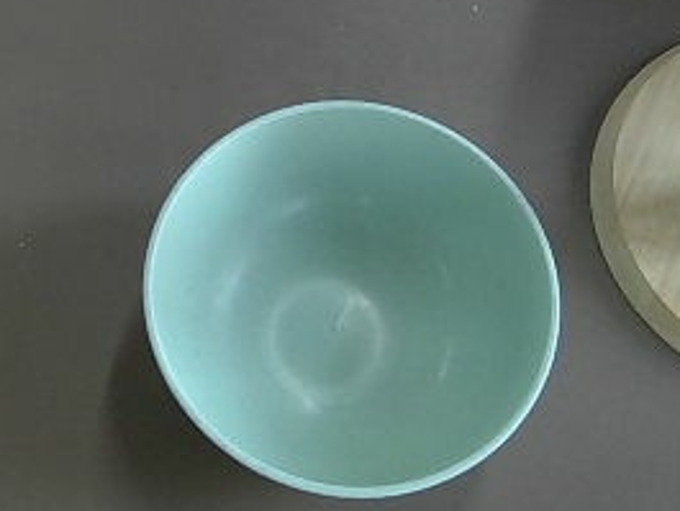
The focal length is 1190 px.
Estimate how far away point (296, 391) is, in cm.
42.3
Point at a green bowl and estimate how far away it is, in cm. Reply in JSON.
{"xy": [352, 301], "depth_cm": 43.2}
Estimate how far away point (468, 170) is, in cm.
40.3
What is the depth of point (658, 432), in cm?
42.6
